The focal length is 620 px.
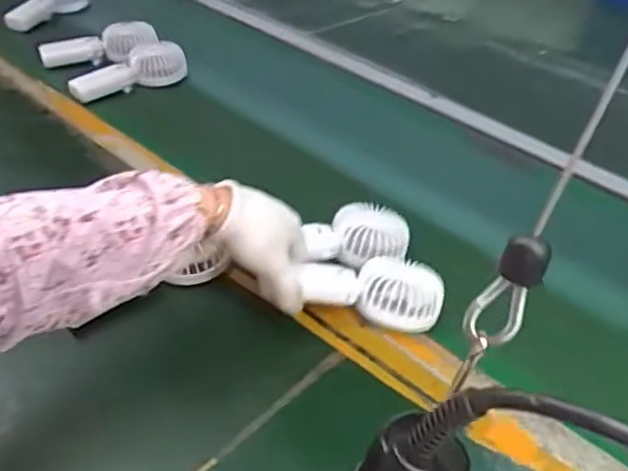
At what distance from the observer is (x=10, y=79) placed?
3.031 feet

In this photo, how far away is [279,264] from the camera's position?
1.762ft

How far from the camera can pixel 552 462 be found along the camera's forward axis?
0.51 metres

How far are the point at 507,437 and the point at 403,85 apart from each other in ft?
2.15

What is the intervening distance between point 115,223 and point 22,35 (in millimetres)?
731

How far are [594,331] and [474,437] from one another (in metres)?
0.30

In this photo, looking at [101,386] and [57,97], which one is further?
[57,97]

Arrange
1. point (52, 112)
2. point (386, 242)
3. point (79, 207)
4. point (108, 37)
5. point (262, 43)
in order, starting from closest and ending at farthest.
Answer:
point (79, 207) → point (386, 242) → point (52, 112) → point (108, 37) → point (262, 43)

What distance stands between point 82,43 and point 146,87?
0.458 feet

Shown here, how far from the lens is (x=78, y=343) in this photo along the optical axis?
1.840 ft

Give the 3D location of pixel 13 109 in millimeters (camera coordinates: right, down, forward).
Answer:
(-420, -176, 876)

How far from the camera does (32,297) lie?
18.20 inches

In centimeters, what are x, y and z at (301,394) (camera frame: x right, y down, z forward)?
(-1.1, 14.1, 55.0)

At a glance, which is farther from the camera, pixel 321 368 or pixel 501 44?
pixel 501 44

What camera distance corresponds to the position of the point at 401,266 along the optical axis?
62.5 centimetres

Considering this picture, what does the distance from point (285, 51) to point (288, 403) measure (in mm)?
727

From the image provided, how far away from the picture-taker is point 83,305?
19.44 inches

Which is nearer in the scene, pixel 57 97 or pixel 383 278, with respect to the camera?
pixel 383 278

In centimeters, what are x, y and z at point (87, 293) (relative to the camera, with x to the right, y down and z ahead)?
(-17.7, 4.6, 49.1)

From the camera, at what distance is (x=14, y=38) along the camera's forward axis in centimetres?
104.0

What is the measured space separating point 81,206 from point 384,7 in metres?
1.00

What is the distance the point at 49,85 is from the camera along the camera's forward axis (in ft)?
3.08

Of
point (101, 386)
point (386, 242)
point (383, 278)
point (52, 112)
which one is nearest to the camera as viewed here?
point (101, 386)
